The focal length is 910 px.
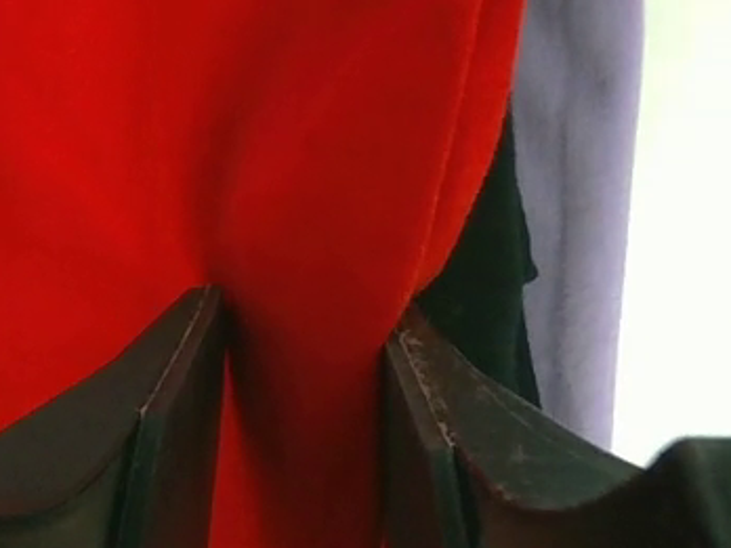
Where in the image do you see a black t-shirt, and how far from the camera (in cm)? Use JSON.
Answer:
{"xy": [500, 288], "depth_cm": 16.9}

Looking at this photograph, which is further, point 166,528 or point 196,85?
point 196,85

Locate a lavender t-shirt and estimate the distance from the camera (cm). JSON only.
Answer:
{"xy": [585, 5], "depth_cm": 16.6}

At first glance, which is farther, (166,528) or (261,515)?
(261,515)

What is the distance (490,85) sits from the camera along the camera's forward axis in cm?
13.6

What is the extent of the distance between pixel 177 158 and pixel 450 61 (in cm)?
5.2

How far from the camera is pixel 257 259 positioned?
0.450 ft

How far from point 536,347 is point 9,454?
0.125 meters

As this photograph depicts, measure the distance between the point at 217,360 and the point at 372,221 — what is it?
0.029m

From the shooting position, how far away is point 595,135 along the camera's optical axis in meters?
0.172

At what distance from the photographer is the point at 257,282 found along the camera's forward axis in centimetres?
13.8

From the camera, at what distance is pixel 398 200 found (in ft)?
0.418

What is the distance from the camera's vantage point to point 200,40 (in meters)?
0.144

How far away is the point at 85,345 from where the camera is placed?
0.552 feet

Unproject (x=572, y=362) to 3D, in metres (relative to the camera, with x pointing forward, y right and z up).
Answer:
(0.186, 0.041, -0.017)

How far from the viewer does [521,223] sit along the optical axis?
0.173m

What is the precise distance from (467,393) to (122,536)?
1.75 inches

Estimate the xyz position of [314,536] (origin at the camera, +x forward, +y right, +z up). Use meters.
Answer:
(0.145, -0.008, -0.040)
